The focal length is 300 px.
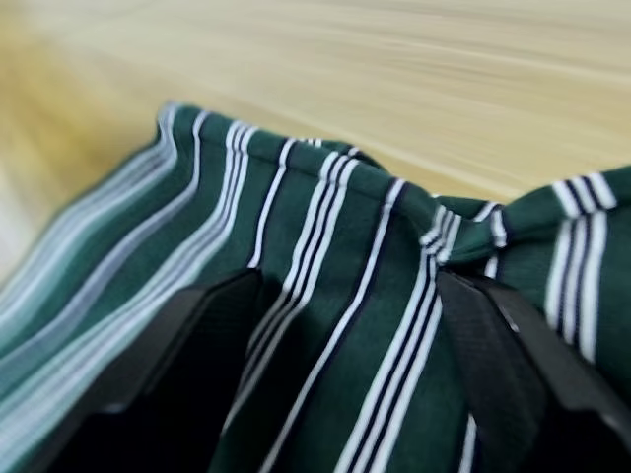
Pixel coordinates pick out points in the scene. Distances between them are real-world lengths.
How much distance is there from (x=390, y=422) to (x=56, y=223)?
16.3cm

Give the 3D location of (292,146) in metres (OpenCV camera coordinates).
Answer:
(-0.010, -0.040, 0.113)

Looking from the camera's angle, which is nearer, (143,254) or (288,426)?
(288,426)

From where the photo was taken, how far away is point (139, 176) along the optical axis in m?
0.14

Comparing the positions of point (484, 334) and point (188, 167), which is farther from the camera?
point (188, 167)

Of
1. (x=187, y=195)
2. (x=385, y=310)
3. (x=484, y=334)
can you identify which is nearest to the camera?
(x=484, y=334)

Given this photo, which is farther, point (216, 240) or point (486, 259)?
point (216, 240)

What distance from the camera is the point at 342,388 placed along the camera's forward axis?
85 millimetres

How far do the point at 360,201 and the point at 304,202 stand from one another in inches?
0.83

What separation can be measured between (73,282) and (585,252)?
17.2 cm

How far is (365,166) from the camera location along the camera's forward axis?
10.3cm

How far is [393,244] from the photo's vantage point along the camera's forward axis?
98 millimetres

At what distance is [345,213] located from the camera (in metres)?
0.10

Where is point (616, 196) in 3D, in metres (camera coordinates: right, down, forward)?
(0.080, -0.015, 0.079)

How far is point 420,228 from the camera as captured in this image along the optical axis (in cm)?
9.5

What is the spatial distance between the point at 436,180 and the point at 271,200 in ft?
0.22

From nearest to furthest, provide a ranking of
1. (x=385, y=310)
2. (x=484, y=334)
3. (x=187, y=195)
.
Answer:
(x=484, y=334) < (x=385, y=310) < (x=187, y=195)

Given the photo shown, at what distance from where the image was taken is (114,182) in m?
0.14

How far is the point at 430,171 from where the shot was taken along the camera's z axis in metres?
0.12

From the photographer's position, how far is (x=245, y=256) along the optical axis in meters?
0.11

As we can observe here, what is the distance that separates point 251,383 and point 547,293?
85 millimetres

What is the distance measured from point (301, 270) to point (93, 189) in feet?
0.36

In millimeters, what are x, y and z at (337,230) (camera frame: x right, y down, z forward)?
(7, -8, 103)
